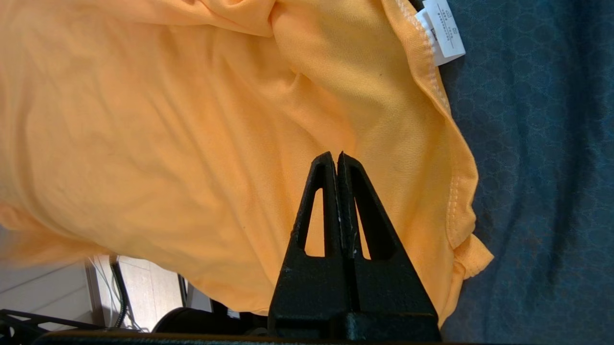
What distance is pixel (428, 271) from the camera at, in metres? ~0.171 m
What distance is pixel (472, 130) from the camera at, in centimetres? ~14.8 cm
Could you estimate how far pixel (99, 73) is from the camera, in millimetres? ~245 mm
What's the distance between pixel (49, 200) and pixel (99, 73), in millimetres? ~164 mm
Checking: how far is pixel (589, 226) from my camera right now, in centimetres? ~13.0 cm
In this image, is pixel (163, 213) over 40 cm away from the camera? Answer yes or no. no
